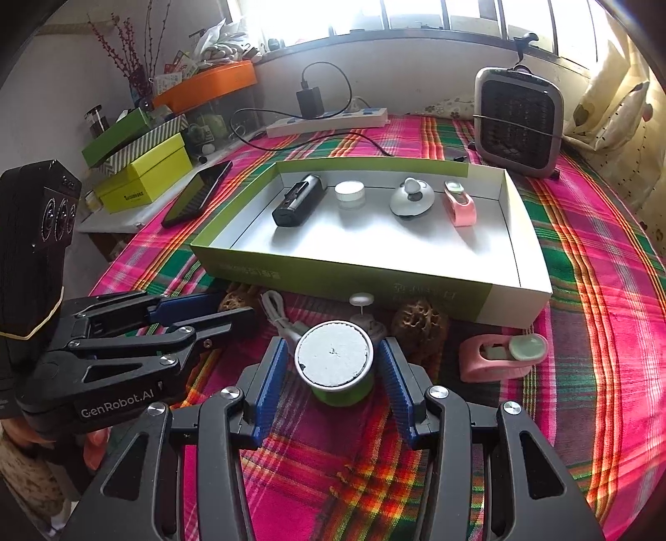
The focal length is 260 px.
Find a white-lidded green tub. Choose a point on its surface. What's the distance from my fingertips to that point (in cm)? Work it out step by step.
Where the fingertips would meet: pixel (332, 350), depth ≈ 12.9 cm
White-lidded green tub: pixel (335, 359), depth ≈ 10.3 cm
Ahead = object depth − fingertip depth = 10.3 − 12.9 = -2.6 cm
Right of the fingertips ≈ 0.1 cm
Down from the fingertips ≈ -0.3 cm
Total distance = √(ahead² + right² + down²) = √((-2.6)² + 0.1² + (-0.3)²) = 2.6 cm
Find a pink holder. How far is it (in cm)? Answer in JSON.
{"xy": [495, 358], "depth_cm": 9.8}
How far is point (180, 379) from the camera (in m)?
0.08
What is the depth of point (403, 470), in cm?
8.9
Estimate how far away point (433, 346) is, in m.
0.11
